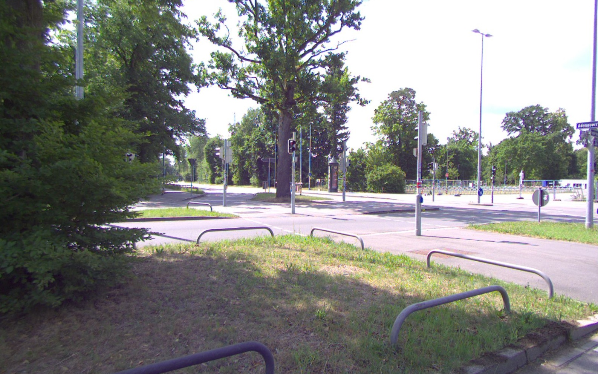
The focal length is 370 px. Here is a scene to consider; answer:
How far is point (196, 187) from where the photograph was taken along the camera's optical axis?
40286 millimetres

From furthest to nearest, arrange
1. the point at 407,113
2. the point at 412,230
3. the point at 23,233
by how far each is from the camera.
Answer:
1. the point at 407,113
2. the point at 412,230
3. the point at 23,233

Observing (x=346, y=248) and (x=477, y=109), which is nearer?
(x=346, y=248)

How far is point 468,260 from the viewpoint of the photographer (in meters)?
6.75

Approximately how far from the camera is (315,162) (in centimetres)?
7515

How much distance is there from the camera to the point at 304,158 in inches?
2997

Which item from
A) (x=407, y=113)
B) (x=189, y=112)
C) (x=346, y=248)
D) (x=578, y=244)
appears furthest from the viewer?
(x=407, y=113)

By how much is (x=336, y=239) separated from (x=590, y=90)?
9987mm

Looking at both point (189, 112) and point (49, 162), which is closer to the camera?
point (49, 162)

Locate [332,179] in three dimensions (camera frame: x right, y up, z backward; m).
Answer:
(5.11, 1.13, -57.82)

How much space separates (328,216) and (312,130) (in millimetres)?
59014

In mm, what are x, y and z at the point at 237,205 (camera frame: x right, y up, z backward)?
(-3059, -902, -18429)

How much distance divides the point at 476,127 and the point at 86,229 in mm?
29199

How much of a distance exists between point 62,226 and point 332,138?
222ft

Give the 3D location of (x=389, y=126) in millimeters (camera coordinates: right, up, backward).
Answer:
(18932, 12102, -78365)

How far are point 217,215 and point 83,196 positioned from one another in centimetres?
997

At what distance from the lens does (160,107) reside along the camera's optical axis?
1179 inches

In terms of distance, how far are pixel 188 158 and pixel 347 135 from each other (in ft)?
140

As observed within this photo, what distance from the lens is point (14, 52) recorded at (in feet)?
11.1

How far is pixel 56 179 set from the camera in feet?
11.2

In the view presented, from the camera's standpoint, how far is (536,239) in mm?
9746

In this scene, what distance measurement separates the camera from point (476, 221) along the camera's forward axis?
1337 centimetres

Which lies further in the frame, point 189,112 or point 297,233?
point 189,112
